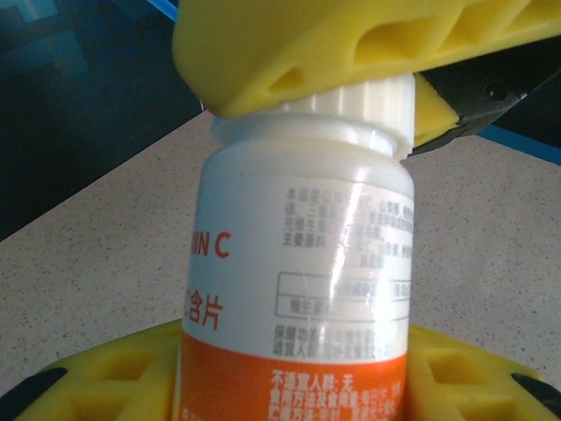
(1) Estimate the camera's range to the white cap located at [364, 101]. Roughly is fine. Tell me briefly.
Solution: The white cap located at [364, 101] sits about 57 millimeters away.
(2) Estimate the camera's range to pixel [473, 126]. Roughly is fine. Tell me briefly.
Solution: Pixel [473, 126] sits about 103 millimeters away.
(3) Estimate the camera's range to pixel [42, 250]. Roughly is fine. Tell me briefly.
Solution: Pixel [42, 250] sits about 405 millimeters away.
